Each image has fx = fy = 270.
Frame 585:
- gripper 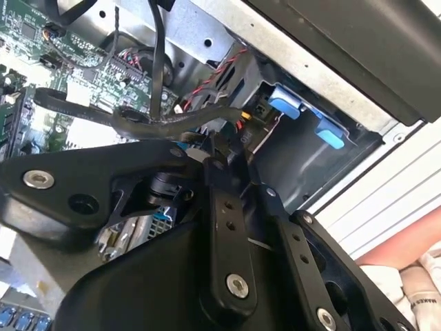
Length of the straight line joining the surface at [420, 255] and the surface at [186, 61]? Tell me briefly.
Close to 59.9 centimeters.
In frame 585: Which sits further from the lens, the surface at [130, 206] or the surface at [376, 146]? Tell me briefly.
My answer is the surface at [376, 146].
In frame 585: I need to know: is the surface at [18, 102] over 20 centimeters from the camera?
Yes.
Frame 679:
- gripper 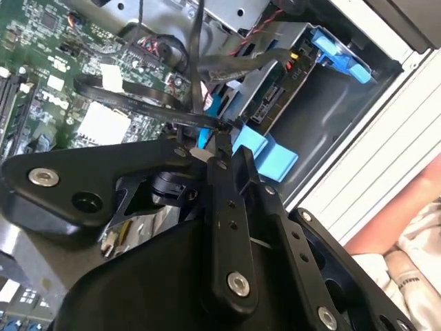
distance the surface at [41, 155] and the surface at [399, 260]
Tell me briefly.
About 74.1 centimeters.
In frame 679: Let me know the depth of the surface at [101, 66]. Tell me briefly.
Around 27.8 centimeters.
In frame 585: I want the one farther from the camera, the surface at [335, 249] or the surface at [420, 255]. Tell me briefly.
Farther: the surface at [420, 255]
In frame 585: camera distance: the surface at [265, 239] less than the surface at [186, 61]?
Yes.
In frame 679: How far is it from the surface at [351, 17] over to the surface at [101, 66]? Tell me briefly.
About 23.4 centimeters.
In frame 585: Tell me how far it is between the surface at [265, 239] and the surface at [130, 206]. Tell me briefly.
Best guess: 5.0 centimeters.
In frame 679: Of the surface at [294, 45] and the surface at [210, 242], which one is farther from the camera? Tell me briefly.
Looks like the surface at [294, 45].
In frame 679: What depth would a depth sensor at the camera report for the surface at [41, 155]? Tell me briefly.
Close to 7.3 centimeters.
